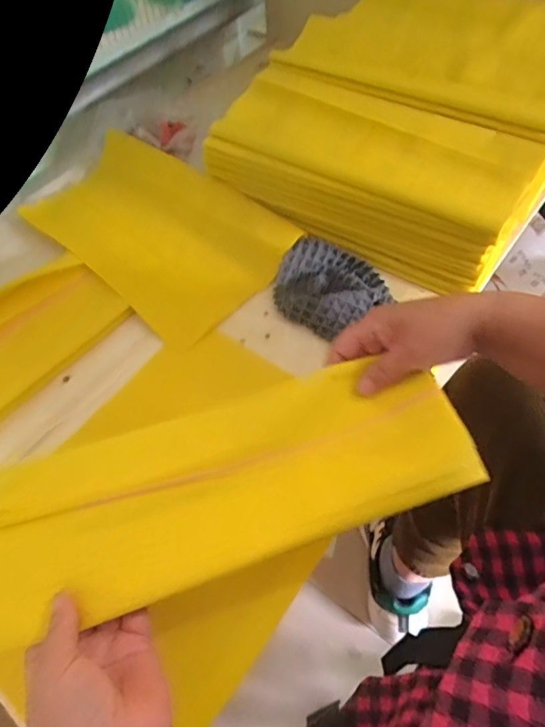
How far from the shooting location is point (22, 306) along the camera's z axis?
0.57 m

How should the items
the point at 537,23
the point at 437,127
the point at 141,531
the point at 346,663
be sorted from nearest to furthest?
the point at 141,531
the point at 437,127
the point at 537,23
the point at 346,663

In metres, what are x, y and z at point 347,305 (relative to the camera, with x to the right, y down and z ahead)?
(0.082, -0.063, 0.511)

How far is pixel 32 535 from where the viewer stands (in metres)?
0.33

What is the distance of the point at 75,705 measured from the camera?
0.821 ft

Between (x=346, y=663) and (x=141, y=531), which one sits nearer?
(x=141, y=531)

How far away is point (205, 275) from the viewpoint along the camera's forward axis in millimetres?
602

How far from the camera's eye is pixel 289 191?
569mm

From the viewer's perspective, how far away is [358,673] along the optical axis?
0.70 metres

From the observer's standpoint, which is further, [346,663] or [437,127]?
[346,663]

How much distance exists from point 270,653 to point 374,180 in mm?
686

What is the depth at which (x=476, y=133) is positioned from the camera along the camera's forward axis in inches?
19.88

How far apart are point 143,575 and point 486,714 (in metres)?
0.21

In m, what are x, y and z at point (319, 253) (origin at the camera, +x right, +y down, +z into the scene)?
(0.057, -0.134, 0.575)

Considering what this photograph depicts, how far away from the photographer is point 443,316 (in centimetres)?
35.4

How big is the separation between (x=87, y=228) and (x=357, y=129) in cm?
37.7

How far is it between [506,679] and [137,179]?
68.9cm

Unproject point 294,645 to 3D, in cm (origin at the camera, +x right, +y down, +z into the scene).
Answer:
(3.4, 43.4, 72.3)

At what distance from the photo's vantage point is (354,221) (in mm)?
547

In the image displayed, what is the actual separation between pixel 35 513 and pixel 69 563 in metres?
0.04

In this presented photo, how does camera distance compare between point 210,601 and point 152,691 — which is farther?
point 210,601

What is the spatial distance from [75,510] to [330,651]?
1.813 feet

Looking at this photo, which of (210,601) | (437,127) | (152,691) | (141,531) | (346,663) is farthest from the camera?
(346,663)
